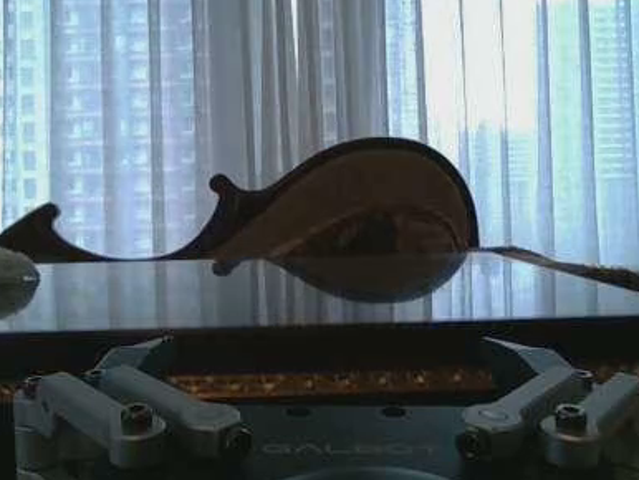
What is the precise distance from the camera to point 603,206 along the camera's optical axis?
2.679 metres

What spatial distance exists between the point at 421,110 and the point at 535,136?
0.481 meters

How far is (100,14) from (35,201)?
31.52 inches

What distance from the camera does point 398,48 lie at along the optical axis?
2630mm

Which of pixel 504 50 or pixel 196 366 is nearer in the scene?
pixel 196 366

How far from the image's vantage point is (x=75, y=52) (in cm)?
254.0

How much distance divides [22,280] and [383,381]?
38.0 centimetres

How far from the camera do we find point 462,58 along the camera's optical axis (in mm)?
2639

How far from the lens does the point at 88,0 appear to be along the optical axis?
253.4cm

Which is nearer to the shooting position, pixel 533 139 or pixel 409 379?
pixel 409 379

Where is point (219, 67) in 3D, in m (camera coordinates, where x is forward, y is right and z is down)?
(2.580, -0.406, -0.704)

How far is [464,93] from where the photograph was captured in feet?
8.680

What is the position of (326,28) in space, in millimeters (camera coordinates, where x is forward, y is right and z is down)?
(2610, 31, -868)

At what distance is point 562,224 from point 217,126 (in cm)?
145.6

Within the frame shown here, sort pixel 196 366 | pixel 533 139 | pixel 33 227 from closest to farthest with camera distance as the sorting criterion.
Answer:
pixel 196 366 → pixel 33 227 → pixel 533 139

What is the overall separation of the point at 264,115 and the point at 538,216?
3.917 feet

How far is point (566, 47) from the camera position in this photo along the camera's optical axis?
2.646 meters

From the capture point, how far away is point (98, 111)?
2556 millimetres

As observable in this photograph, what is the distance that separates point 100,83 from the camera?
2551 mm

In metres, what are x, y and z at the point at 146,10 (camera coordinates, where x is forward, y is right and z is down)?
(2.549, -0.701, -0.932)

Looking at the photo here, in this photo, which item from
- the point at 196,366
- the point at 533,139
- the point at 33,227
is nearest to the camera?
the point at 196,366

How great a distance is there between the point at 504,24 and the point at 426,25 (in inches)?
12.66
